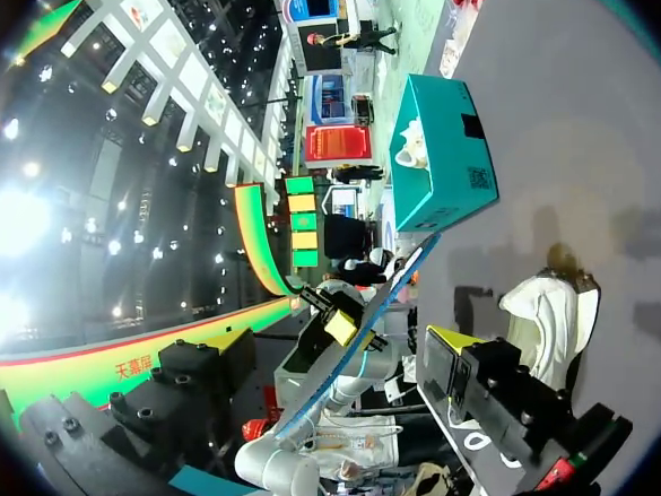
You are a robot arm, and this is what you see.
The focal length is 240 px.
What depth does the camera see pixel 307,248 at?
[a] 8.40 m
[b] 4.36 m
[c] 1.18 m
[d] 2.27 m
a

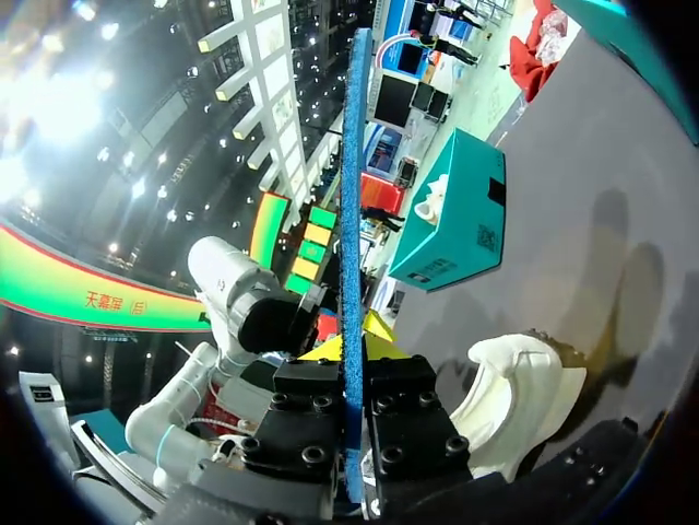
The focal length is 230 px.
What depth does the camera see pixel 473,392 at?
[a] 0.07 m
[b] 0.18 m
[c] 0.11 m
b

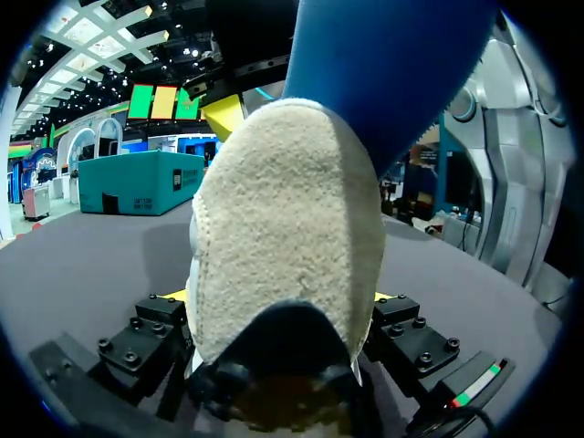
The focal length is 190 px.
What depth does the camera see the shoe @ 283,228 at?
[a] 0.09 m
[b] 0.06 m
b

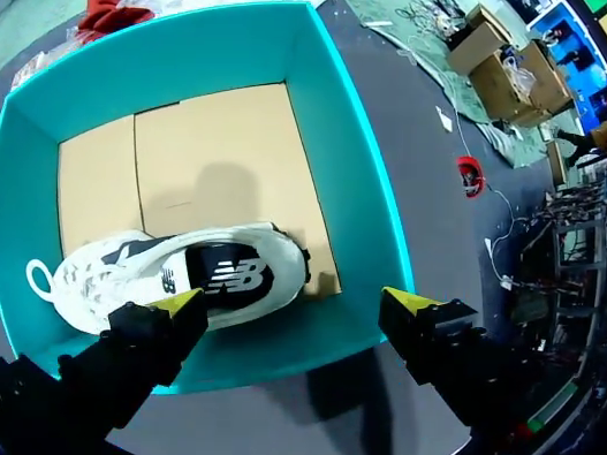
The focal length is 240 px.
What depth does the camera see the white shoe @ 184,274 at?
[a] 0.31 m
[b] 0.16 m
b

